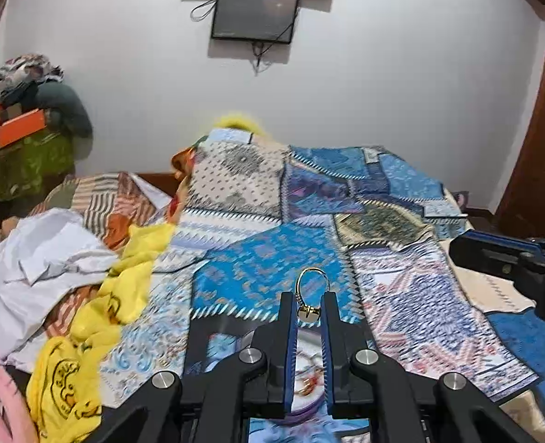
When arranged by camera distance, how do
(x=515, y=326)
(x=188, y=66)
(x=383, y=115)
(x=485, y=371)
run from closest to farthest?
1. (x=485, y=371)
2. (x=515, y=326)
3. (x=188, y=66)
4. (x=383, y=115)

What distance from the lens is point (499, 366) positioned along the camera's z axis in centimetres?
20.9

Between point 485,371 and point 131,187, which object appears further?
point 131,187

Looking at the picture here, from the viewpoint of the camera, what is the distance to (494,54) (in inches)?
48.58

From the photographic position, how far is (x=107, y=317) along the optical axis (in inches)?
15.70

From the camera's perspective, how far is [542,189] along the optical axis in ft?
4.29

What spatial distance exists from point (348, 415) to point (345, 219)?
530 millimetres

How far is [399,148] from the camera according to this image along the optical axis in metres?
1.62

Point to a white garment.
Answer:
(36, 255)

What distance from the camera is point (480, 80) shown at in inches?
53.15

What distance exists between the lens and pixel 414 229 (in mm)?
577

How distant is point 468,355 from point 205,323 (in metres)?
0.31

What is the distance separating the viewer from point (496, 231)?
1799mm

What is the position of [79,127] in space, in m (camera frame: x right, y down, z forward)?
(-1.099, -0.523, 1.262)

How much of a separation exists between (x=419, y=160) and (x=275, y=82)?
106.2cm

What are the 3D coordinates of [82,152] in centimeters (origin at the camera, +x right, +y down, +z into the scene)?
(-118.2, -42.0, 142.2)

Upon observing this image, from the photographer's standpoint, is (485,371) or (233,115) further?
(233,115)

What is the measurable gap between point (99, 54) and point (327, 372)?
174.6 centimetres
